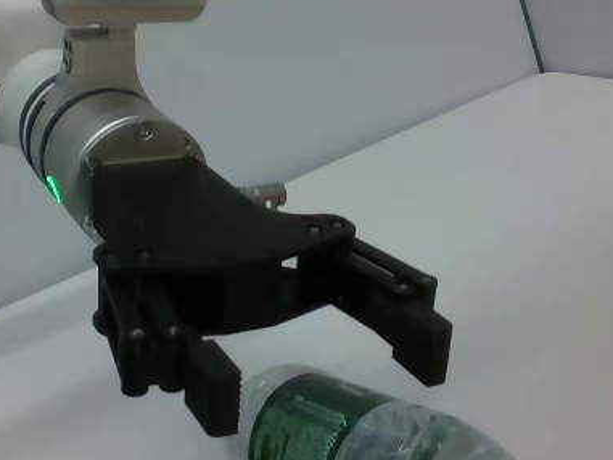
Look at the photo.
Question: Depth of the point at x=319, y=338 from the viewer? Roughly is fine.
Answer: 58 centimeters.

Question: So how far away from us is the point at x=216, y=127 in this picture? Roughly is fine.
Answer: Around 87 centimeters.

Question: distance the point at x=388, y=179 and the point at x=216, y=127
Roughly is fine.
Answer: Best guess: 17 centimeters.

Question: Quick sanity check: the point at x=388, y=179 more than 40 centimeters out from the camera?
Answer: yep

